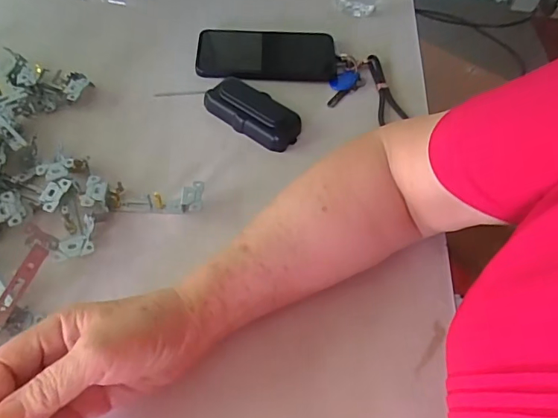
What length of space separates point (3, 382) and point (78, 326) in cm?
5.0

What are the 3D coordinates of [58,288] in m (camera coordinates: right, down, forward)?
(-0.184, 0.066, 0.382)

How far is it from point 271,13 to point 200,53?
14.1 centimetres

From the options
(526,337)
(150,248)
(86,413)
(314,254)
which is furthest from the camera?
(150,248)

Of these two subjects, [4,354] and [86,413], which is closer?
[4,354]

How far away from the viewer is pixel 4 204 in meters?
0.39

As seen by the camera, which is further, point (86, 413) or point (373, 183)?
point (373, 183)

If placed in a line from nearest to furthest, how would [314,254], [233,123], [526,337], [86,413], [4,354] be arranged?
[526,337] < [4,354] < [86,413] < [314,254] < [233,123]

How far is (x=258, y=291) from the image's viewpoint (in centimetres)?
34.9

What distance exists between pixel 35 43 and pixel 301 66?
342 mm

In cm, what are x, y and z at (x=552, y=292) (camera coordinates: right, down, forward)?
(13.9, 4.2, 25.0)

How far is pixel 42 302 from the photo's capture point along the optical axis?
0.38m

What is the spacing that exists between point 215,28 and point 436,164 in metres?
0.35

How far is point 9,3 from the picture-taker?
1.631 ft

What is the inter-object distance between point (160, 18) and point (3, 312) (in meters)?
0.37

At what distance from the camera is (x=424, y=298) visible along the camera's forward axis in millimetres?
410

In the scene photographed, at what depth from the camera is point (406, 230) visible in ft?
1.33

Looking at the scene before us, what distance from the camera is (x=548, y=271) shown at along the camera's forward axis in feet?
0.83

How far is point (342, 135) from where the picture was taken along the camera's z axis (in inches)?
20.04

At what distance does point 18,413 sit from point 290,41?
1.606ft

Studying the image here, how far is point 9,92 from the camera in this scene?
18.27 inches

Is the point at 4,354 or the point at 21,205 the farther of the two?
the point at 21,205

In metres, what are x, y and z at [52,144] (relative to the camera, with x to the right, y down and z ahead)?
(-0.233, -0.066, 0.462)
